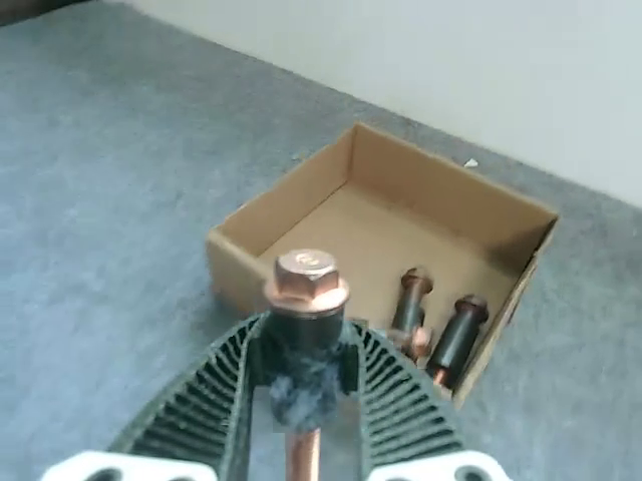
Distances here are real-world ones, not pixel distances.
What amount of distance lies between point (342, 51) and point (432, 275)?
0.827 ft

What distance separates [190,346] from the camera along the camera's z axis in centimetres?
25.5

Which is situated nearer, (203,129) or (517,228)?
(517,228)

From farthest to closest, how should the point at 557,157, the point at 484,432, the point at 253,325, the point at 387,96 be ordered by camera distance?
1. the point at 387,96
2. the point at 557,157
3. the point at 484,432
4. the point at 253,325

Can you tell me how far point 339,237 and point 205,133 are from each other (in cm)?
17.0

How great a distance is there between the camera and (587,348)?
10.58 inches

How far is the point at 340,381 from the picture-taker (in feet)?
0.38

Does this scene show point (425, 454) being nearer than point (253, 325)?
Yes

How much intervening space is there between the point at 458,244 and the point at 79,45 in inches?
18.42

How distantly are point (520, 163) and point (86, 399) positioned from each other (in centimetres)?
36.0

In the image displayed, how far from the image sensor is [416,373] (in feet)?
0.33

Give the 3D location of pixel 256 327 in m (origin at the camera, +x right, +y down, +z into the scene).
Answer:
(-0.019, 0.022, 0.114)

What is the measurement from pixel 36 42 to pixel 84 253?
35.4 centimetres

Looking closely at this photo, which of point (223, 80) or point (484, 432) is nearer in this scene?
point (484, 432)

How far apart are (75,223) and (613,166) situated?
0.40 m

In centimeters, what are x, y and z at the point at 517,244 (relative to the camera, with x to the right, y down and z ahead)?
(11.9, 0.2, 29.4)

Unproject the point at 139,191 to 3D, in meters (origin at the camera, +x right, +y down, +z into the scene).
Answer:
(-0.145, -0.037, 0.341)

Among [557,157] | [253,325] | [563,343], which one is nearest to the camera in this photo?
[253,325]

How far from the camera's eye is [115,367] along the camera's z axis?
244mm

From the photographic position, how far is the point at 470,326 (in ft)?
0.84

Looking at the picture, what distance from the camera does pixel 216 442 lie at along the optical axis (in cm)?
8.3

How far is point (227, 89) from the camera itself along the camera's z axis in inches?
17.77

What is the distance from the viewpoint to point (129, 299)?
274mm
